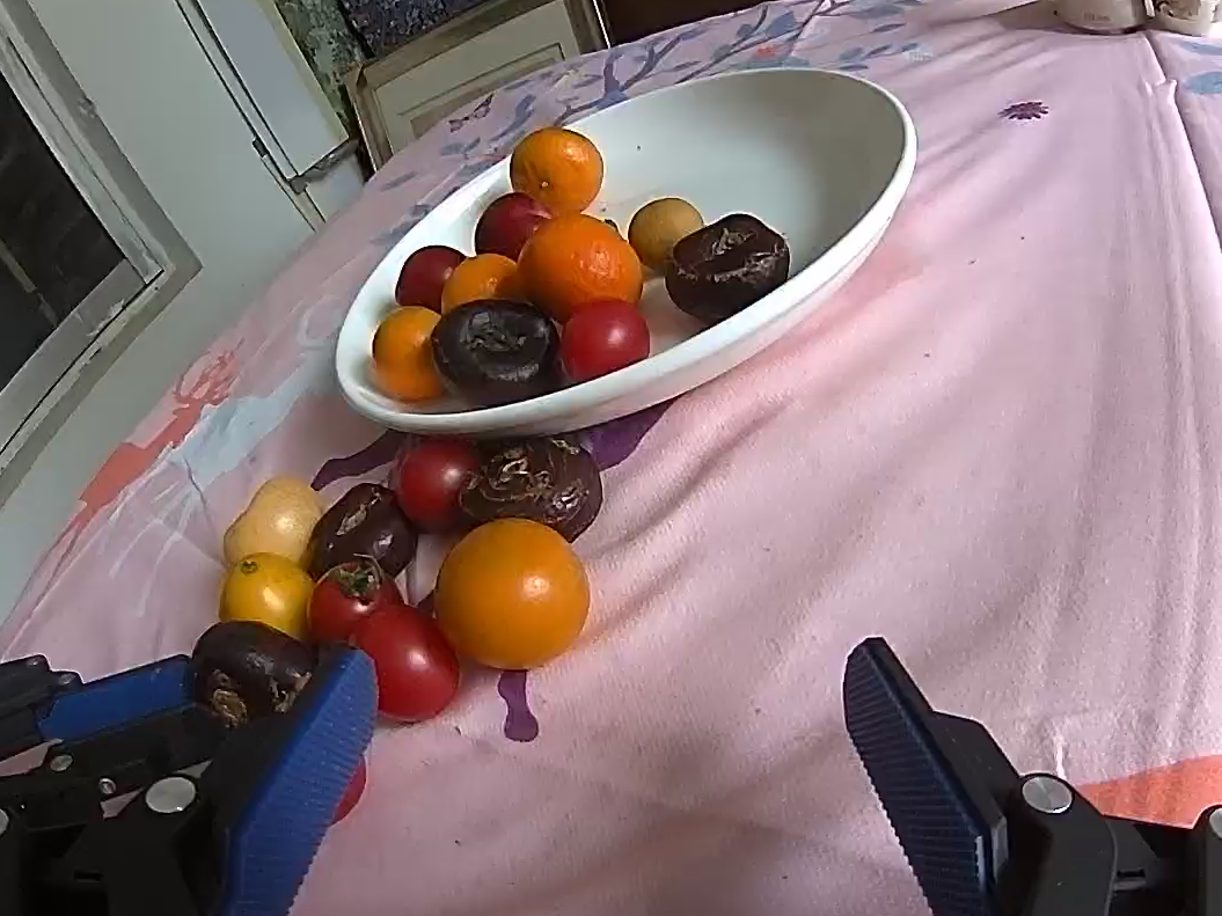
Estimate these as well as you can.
Prompt: Would a gripper entering from the right border of the photo reach the white plate at pixel x=811, y=151 sooner than one entering from the left border?
Response: yes

Prompt: Suppose the picture is rotated 270 degrees clockwise. Is the white plate at pixel x=811, y=151 then in the top or bottom half?
Response: top

Prompt: Which side of the photo is the red tomato at pixel x=418, y=667 not on, right or left?
Response: right

